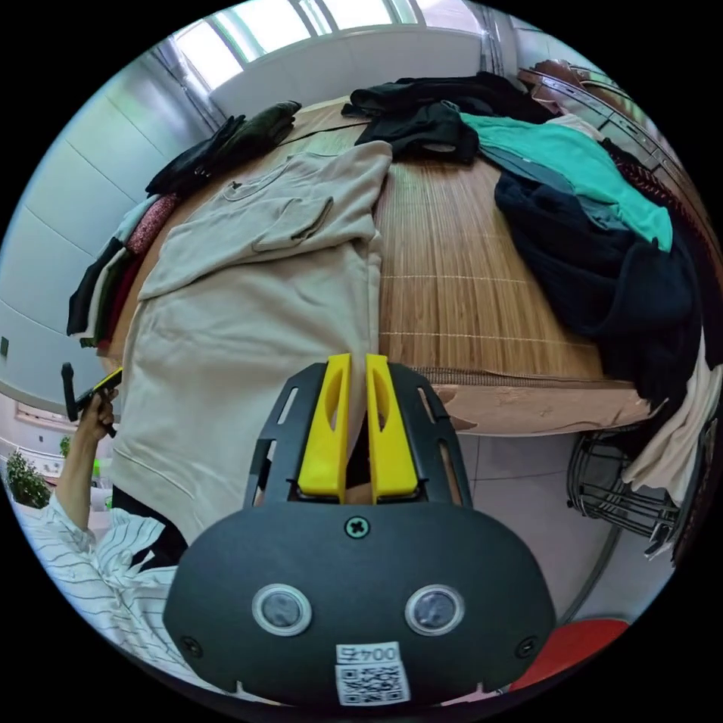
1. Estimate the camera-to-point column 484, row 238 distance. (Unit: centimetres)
Approx. 21.7 cm.
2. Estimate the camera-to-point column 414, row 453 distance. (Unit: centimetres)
Approx. 6.9 cm.
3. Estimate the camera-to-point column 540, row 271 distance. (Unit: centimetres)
Approx. 17.2 cm.
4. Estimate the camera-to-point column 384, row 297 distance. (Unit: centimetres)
Approx. 22.7 cm.
